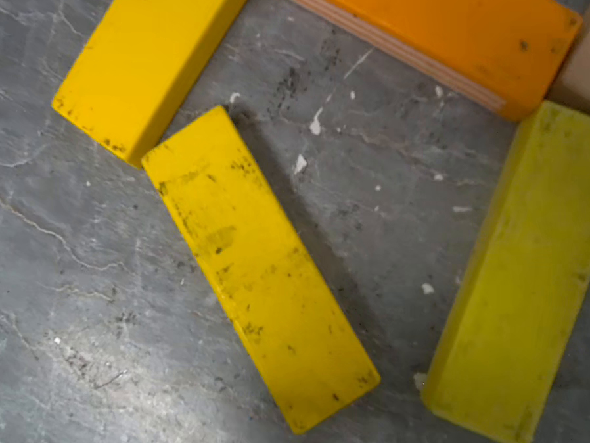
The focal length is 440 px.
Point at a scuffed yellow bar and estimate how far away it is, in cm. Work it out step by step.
Pixel: (258, 267)
Endpoints: (179, 133), (340, 409)
Span in the image = √((340 - 179)² + (409 - 133)²) = 320 px
Physical span ≈ 9.0 cm
Distance from the camera = focal length · physical span / span in the image = 440 · 9.0 / 320 = 12.4 cm
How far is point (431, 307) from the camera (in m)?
0.140
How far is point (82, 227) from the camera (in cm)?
14.8
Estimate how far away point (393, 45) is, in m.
0.134
